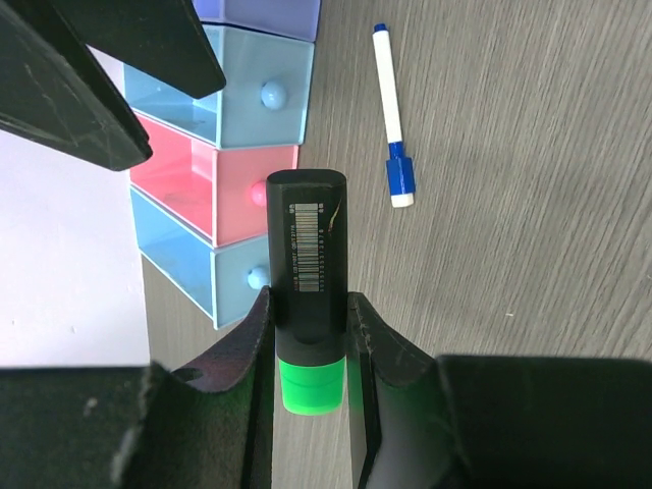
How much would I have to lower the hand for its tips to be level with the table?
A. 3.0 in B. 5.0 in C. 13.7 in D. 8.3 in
B. 5.0 in
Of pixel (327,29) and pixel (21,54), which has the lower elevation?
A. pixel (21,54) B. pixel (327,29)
B. pixel (327,29)
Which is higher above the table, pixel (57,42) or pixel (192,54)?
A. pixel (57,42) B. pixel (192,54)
A. pixel (57,42)
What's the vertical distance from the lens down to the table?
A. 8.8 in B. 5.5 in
A. 8.8 in
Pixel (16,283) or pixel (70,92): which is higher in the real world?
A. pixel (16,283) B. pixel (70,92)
B. pixel (70,92)
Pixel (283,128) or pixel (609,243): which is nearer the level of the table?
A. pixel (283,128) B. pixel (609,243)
B. pixel (609,243)
